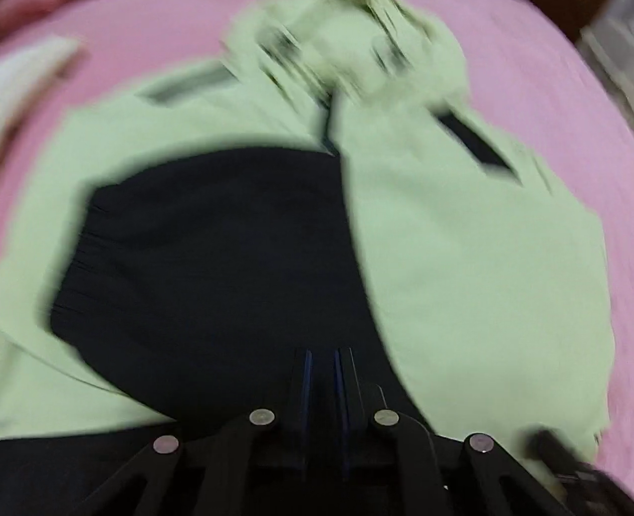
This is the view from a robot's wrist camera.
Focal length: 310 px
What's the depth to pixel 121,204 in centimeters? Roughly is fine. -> Approximately 17 centimetres.
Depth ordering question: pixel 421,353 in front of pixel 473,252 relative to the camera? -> yep
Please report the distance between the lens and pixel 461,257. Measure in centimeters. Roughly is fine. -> Depth: 19 centimetres.
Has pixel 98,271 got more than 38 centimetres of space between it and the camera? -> nope
